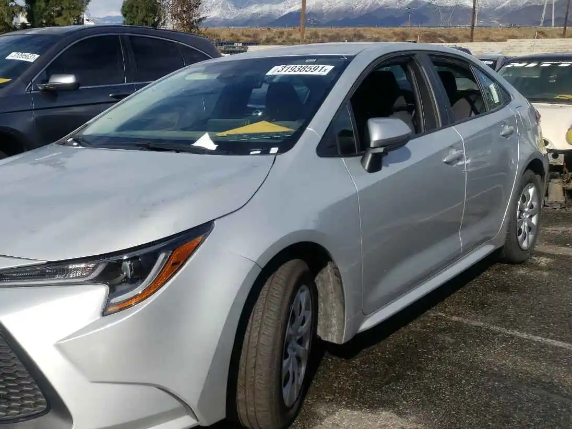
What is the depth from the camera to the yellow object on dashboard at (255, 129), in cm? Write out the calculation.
Edge pixels: (216, 134), (294, 129)
Real size across the view ≈ 37.0 cm
Size in the image = sqrt((294 - 216)^2 + (134 - 129)^2) = 78 px
Focal length ≈ 690 px
Depth = focal length * real size / size in the image = 690 * 37.0 / 78 = 327.3 cm
